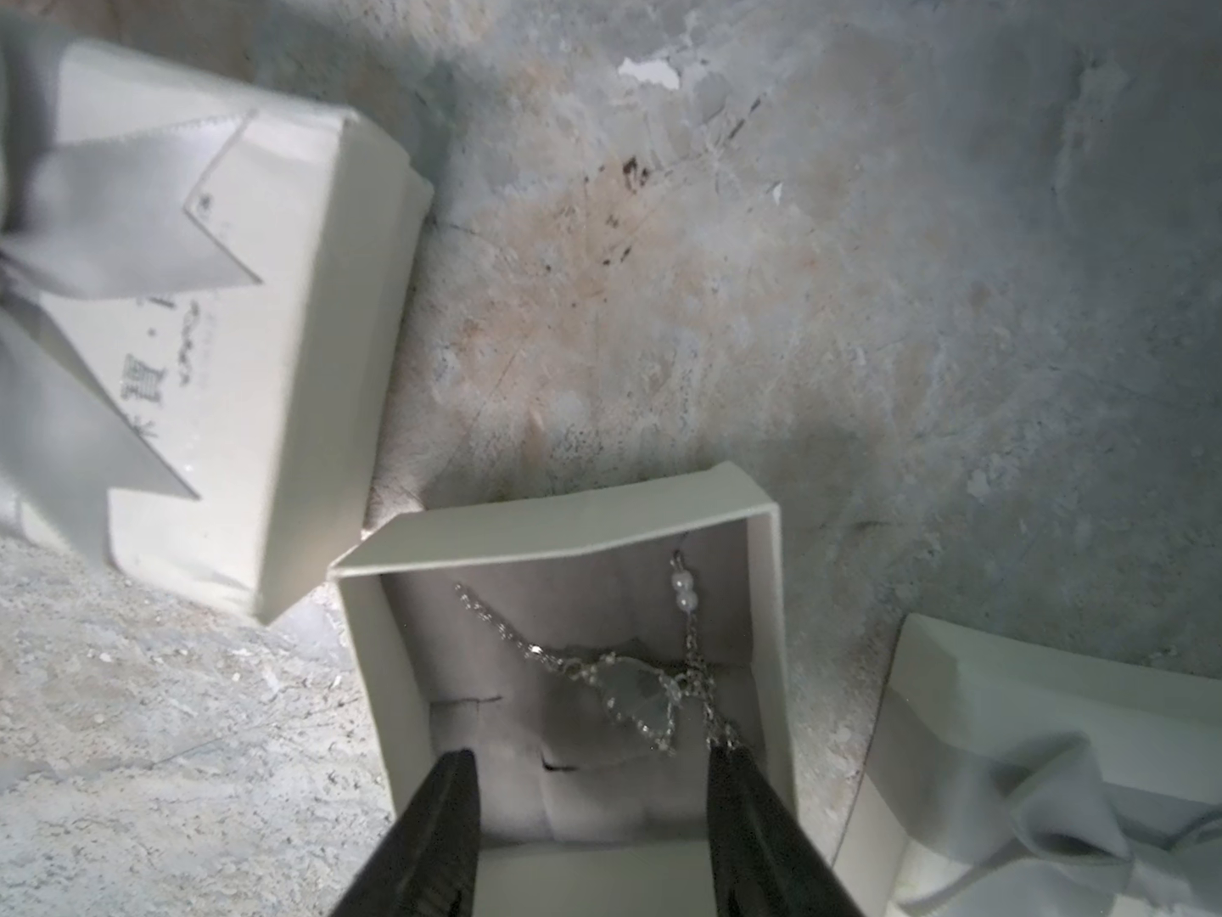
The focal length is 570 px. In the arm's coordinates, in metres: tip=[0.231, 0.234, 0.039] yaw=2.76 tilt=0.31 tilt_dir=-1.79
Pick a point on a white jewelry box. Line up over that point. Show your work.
White jewelry box: at (264, 361)
Where the gripper would land: (591, 694)
Error right in the picture ≈ -0.048 m
Error up in the picture ≈ 0.065 m
Picture right, in the arm's axes = (cos(yaw), sin(yaw)) = (cos(2.76), sin(2.76)) = (-0.928, 0.372)
Picture up, in the arm's axes = (-sin(yaw), cos(yaw)) = (-0.372, -0.928)
Move = error right × picture right + error up × picture up = -0.048 × (-0.928, 0.372) + 0.065 × (-0.372, -0.928) = (0.020, -0.078) m
New position = tip + move = (0.231, 0.234) + (0.020, -0.078) = (0.251, 0.156) m
Distance to move = √(0.020² + (-0.078)²) = 0.081 m
Lined up before moving (within 0.02 m)? 0.081 ≥ 0.02, so no
